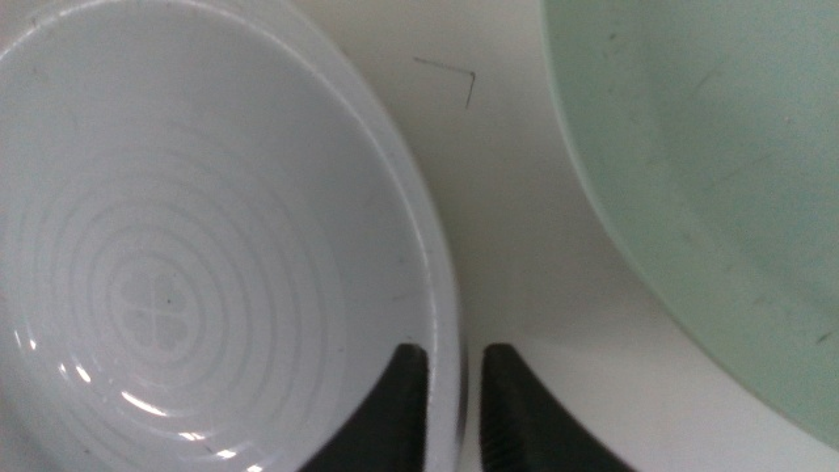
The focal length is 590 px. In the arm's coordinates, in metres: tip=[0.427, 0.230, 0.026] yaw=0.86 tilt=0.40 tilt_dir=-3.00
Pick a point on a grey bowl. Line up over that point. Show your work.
Grey bowl: at (172, 249)
Going straight down, the gripper lands at: (465, 376)
Gap right in the image ~ -0.073 m
Gap up in the image ~ 0.027 m
Image right, in the arm's axes = (cos(yaw), sin(yaw)) = (cos(0.86), sin(0.86)) = (0.652, 0.758)
Image up, in the arm's axes = (-sin(yaw), cos(yaw)) = (-0.758, 0.652)
Move = gap right * image right + gap up * image up = -0.073 * (0.652, 0.758) + 0.027 * (-0.758, 0.652) = (-0.068, -0.038) m
New position = tip + move = (0.427, 0.230) + (-0.068, -0.038) = (0.359, 0.192) m
Distance to move = sqrt((-0.068)**2 + (-0.038)**2) = 0.078 m
Lined up to begin with (within 0.02 m)? 0.078 >= 0.02, so no
